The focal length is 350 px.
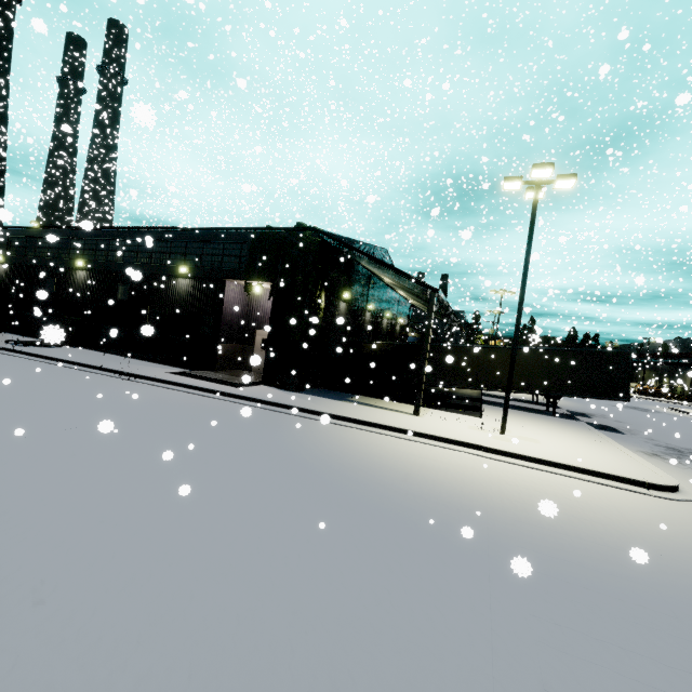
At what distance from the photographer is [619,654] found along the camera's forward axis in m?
3.84

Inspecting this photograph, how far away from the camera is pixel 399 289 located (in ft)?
79.2

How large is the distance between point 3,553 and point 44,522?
2.17 ft

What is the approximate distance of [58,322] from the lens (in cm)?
2359

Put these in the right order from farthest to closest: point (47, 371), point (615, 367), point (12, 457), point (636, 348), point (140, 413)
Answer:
point (636, 348)
point (615, 367)
point (47, 371)
point (140, 413)
point (12, 457)

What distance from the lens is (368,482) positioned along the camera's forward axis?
7.64 metres

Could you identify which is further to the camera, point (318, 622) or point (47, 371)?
point (47, 371)

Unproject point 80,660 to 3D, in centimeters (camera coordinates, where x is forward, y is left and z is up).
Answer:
(300, 230, -272)

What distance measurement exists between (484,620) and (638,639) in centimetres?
186

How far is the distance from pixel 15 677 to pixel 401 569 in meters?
4.00

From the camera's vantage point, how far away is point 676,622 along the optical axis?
450 cm

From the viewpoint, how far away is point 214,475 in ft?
23.0

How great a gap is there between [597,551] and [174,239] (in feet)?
72.9

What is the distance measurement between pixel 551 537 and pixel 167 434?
8.96 m

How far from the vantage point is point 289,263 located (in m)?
17.1

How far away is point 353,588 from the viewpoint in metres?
4.29

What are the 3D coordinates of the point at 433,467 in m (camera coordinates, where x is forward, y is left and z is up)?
(9.22, -2.32, -3.24)

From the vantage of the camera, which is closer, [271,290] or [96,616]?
[96,616]

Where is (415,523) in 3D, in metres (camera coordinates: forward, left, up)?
(6.12, -1.23, -3.14)

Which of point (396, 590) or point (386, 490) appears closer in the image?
point (396, 590)

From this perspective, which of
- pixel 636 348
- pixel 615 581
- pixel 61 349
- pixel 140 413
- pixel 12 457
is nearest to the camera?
pixel 615 581

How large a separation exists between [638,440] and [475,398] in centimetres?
1165

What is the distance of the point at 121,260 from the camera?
71.4 ft
